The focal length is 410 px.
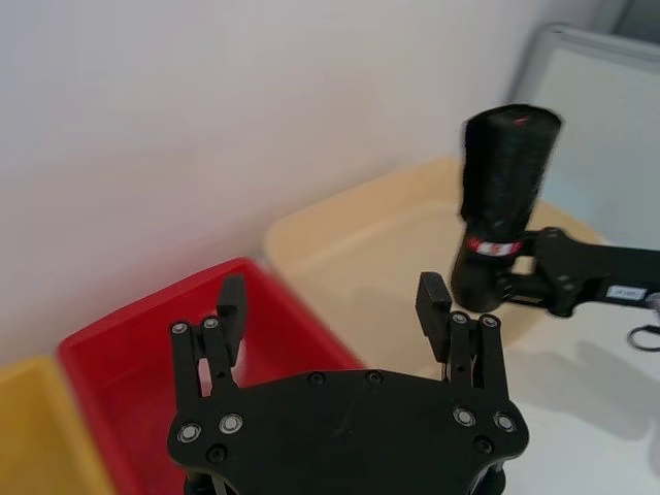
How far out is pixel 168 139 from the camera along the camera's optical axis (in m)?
0.359

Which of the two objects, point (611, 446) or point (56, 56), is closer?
point (56, 56)

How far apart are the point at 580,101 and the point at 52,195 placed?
84.5cm

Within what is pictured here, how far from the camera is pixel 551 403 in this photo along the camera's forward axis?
1.416ft

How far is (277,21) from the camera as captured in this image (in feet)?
1.233

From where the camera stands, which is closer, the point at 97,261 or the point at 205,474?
the point at 205,474

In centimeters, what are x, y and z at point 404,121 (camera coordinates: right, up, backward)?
(11.3, 19.0, -60.3)

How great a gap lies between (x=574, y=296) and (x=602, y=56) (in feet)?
2.178

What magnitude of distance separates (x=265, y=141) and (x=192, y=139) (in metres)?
0.087

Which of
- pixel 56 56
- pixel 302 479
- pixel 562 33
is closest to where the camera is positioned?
pixel 302 479

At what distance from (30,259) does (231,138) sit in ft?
0.671

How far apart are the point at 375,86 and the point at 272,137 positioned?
6.50 inches

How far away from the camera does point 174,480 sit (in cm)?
32.1

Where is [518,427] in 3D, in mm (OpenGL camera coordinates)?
(47, -44, -99)

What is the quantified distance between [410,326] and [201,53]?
1.191 feet

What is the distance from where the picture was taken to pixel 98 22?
27.8cm

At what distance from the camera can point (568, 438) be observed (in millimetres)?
403

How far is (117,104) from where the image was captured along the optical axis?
0.313m

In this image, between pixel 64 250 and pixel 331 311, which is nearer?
pixel 64 250

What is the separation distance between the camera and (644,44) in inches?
26.51

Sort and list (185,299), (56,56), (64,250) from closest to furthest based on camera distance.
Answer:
1. (56,56)
2. (64,250)
3. (185,299)

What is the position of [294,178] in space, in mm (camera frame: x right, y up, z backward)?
(-43, 87, -504)

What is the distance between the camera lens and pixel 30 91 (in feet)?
0.888
